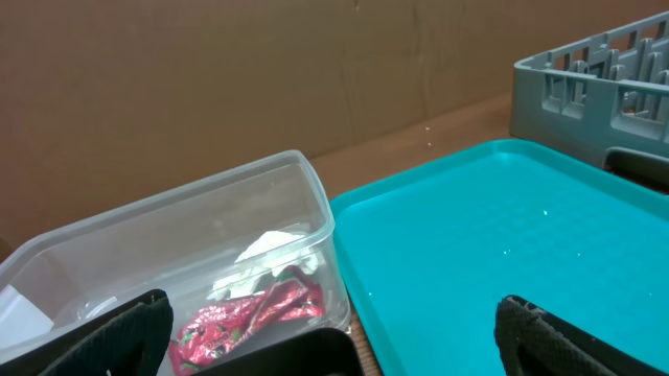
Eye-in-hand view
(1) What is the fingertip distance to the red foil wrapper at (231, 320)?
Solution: 23.2 centimeters.
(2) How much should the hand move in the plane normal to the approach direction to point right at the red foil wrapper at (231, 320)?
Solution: 9.0 centimeters to the left; 15.9 centimeters down.
